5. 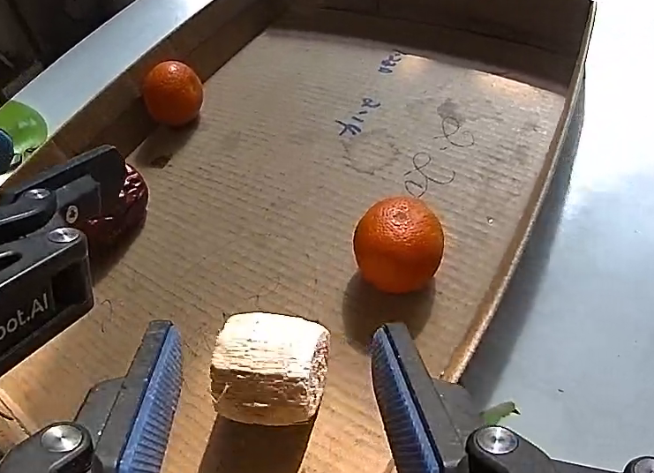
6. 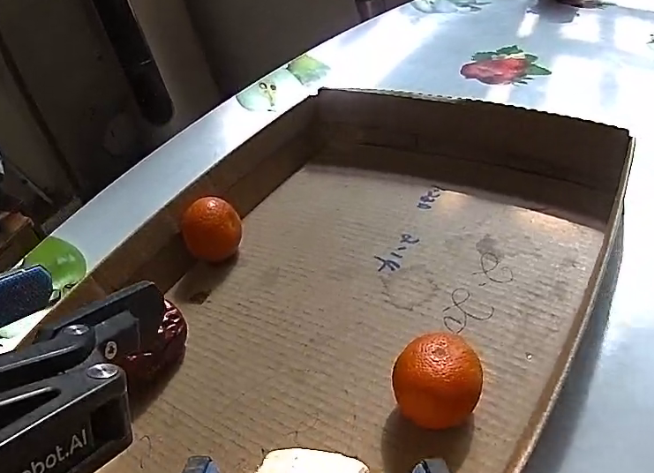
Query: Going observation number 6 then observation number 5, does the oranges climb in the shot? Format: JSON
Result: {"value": "yes"}
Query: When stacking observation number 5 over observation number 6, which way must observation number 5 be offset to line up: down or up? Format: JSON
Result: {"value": "down"}
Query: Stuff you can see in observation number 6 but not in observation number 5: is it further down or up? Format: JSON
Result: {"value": "up"}
